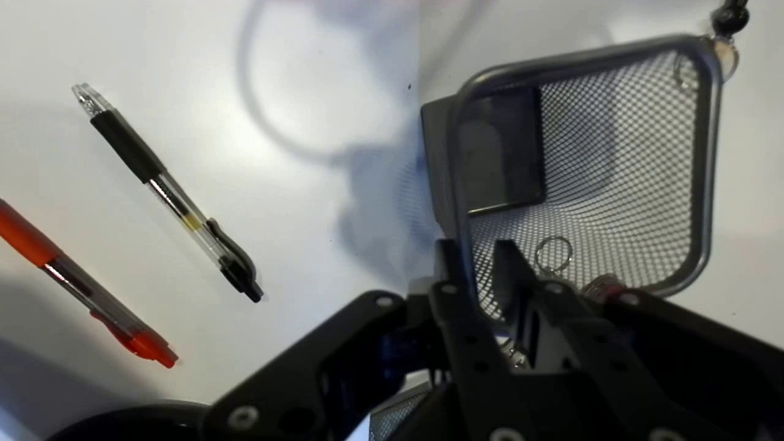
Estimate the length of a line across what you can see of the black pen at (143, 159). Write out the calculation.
Physical size: about 14.4 cm
Opposite edges: (77, 85), (262, 295)
Apparent size = sqrt((262 - 77)^2 + (295 - 85)^2) = 280 px
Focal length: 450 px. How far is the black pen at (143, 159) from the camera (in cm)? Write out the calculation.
Depth = focal length * physical size / apparent size = 450 * 14.4 / 280 = 23.1 cm
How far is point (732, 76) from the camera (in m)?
0.27
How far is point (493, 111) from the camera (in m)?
0.25
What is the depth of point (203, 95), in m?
0.23
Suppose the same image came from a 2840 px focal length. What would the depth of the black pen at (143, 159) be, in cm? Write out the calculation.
Depth = focal length * physical size / apparent size = 2840 * 14.4 / 280 = 146.1 cm
